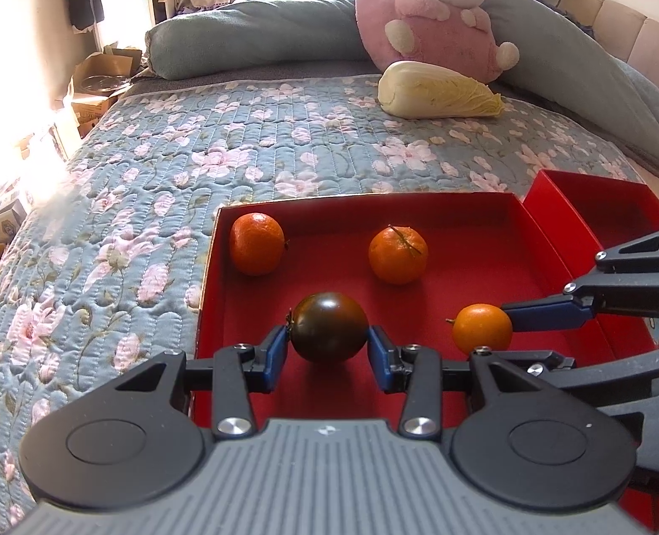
Which of these two is further from the camera: the point at (209, 141), the point at (239, 192)? the point at (209, 141)
Give me the range from the camera to the point at (243, 106). Roughly is fine. about 0.40m
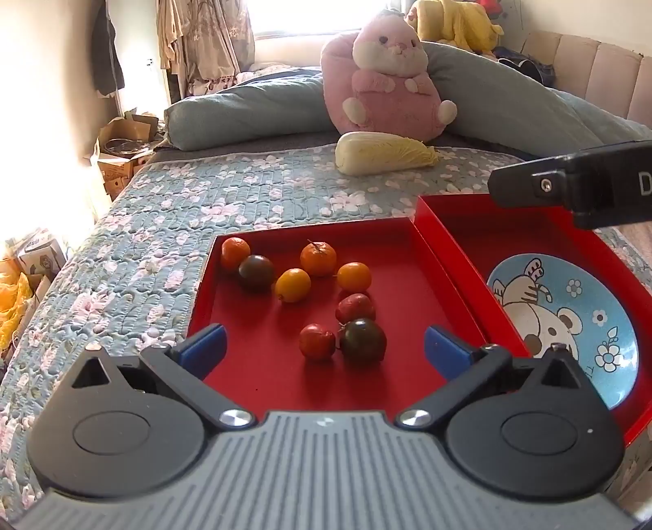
Which of these two is further from the camera: the point at (542, 59), the point at (360, 96)? the point at (542, 59)
Give me the range from the camera to the point at (116, 332). Roughly is fine. about 0.26m
